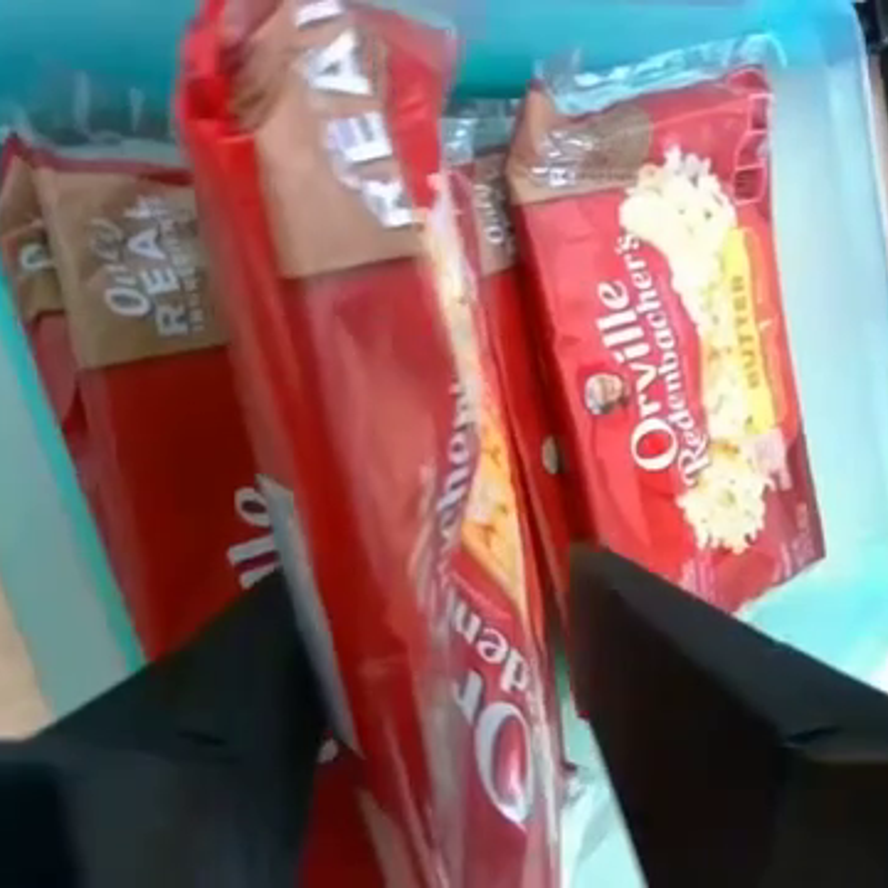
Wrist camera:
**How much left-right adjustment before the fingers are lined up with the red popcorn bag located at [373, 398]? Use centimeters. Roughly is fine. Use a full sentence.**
For the fingers to line up with the red popcorn bag located at [373, 398], the hand should shift 1 cm to the left.

